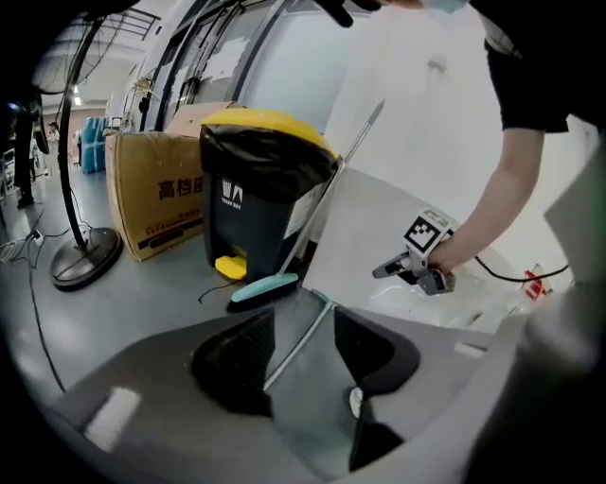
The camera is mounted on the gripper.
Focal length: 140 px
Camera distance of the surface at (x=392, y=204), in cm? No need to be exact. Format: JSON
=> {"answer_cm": 37}
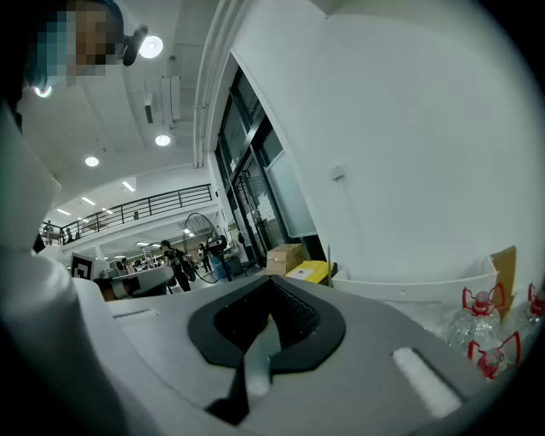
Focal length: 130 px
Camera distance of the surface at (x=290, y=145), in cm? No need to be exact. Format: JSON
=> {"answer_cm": 117}
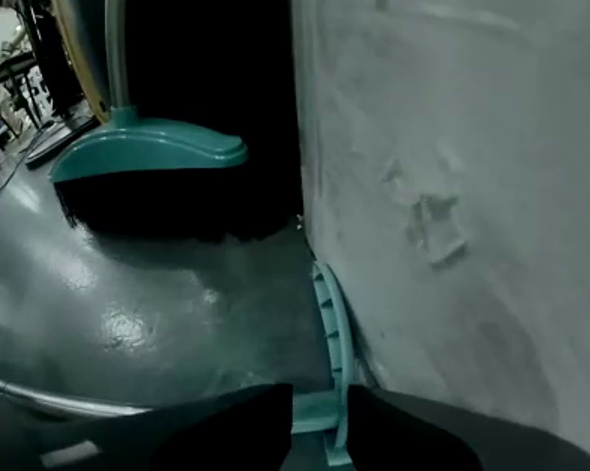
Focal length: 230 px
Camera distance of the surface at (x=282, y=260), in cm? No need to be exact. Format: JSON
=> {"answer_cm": 21}
